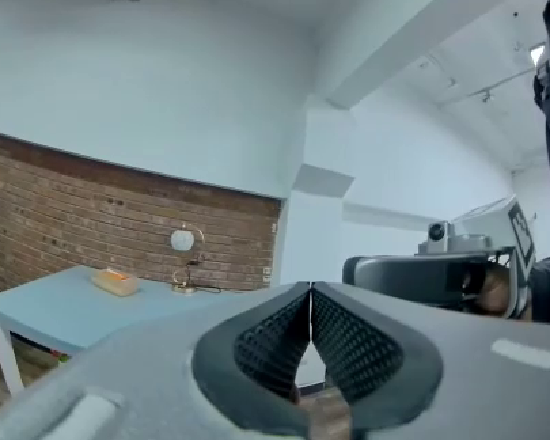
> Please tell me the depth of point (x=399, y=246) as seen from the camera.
1.83 meters
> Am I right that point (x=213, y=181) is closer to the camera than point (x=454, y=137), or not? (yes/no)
Yes
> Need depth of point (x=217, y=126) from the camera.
1.29 meters
